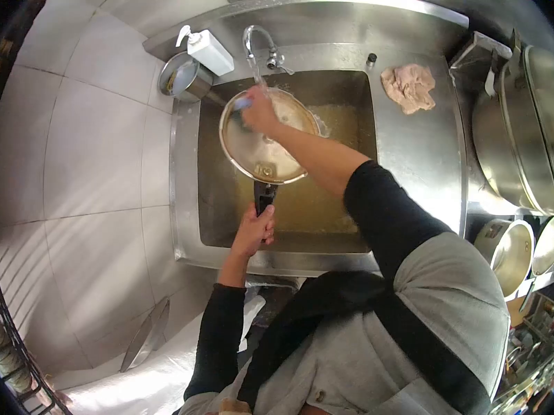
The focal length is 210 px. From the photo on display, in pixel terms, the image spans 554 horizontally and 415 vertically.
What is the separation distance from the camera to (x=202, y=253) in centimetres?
63.6

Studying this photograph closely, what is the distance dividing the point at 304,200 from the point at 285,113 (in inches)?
14.14

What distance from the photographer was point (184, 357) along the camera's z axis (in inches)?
14.31

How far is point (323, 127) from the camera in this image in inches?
22.59

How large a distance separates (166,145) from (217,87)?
252 mm

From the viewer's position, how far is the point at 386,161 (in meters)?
0.489

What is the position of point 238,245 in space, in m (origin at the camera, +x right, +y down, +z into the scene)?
(-0.082, 0.079, 0.440)

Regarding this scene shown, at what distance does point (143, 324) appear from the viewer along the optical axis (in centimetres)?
46.7

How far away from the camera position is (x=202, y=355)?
332mm

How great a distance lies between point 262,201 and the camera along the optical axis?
0.487 metres

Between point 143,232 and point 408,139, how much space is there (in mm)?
772

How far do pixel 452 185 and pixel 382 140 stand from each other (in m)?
0.247

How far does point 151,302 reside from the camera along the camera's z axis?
0.517 metres

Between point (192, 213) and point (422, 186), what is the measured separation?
0.674 metres

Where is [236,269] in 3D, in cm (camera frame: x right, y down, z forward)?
(-8.4, 13.0, 42.7)

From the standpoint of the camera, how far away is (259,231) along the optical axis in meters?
0.465

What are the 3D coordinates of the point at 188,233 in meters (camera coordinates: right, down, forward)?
(-0.284, 0.081, 0.642)
